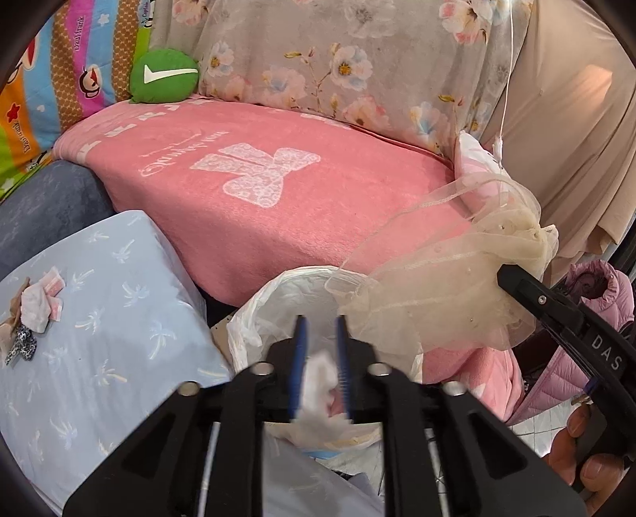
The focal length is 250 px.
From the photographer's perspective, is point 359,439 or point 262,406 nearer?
point 262,406

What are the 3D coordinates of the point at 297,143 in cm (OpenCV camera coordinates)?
(-7.1, -31.4, 60.4)

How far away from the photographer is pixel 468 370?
15.45 inches

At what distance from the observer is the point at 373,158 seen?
653 mm

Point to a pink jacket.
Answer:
[596,294]

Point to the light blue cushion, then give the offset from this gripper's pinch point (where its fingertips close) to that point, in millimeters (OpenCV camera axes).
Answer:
[119,338], offset (-256, 64, 85)

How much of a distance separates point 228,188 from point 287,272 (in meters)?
0.193

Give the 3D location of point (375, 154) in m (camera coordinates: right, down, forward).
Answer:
(0.157, -0.317, 0.677)

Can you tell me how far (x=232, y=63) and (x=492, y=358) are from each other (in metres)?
1.290

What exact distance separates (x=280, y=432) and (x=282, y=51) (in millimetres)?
1071

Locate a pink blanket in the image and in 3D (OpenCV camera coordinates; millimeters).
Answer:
(278,191), at (-83, -124, 428)

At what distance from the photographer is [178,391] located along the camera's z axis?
0.061 metres

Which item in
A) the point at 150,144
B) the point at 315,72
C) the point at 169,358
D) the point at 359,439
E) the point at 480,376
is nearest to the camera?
the point at 359,439

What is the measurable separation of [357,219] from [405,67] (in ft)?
2.115

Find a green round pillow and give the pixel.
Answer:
[165,75]

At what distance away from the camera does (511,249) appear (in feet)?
0.419

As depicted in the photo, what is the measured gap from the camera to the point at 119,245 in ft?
0.999

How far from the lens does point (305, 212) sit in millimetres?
409

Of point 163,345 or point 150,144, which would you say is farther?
point 150,144

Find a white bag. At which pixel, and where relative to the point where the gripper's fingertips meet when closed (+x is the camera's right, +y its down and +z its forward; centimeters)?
[254,318], offset (-8.5, 3.7, 15.7)

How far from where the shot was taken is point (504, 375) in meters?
0.482

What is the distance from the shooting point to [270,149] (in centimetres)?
54.9

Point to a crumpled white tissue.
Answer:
(320, 374)
